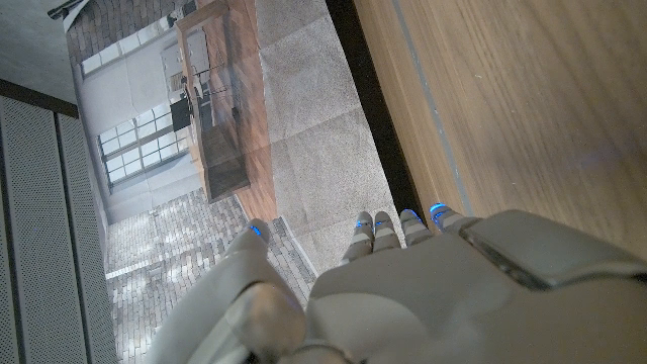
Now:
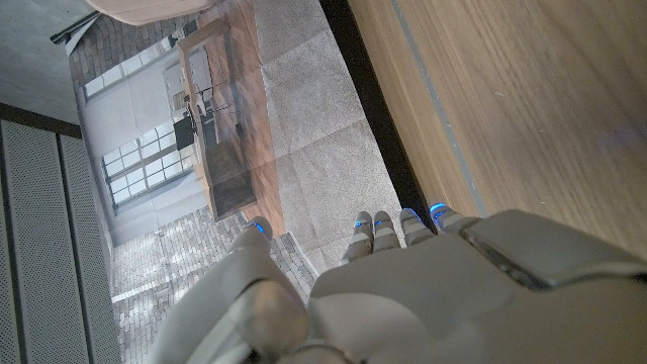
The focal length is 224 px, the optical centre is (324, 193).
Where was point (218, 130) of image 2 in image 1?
[215, 113]
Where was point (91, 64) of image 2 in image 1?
[89, 41]
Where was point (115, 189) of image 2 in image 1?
[111, 168]
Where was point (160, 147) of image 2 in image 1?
[156, 127]
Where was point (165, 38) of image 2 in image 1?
[163, 18]
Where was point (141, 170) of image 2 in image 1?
[136, 150]
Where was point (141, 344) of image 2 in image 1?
[133, 320]
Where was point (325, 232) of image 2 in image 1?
[316, 217]
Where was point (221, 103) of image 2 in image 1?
[219, 86]
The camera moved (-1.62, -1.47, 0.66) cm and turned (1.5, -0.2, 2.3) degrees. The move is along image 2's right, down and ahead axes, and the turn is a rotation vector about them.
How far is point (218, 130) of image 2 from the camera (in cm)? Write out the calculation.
Match in image 1: (215, 113)
Lens distortion: small, but non-square pixels can throw off triangulation
Depth ~ 59.5 cm
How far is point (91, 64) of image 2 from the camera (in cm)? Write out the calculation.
Match in image 1: (89, 41)
Lens distortion: small, but non-square pixels can throw off triangulation
Depth ~ 72.4 cm
